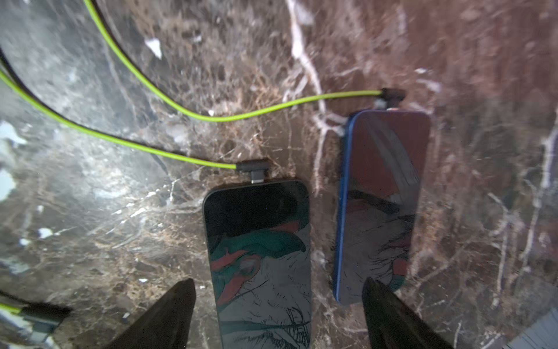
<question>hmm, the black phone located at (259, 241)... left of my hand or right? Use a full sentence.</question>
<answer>To center on the black phone located at (259, 241), the arm must translate left.</answer>
